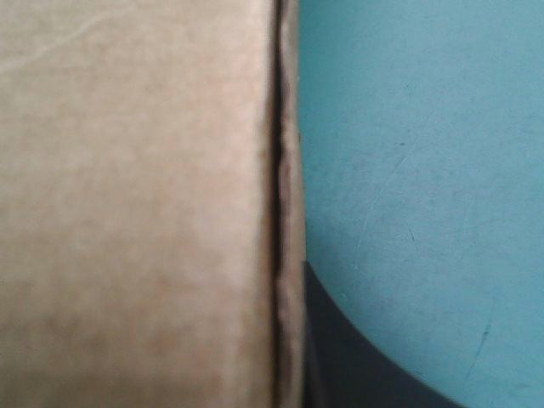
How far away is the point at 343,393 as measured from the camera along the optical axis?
6.2cm

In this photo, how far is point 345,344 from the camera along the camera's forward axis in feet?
0.260

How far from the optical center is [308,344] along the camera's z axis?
81 millimetres

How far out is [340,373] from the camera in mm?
69

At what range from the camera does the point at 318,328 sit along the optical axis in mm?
85

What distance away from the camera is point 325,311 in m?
0.093
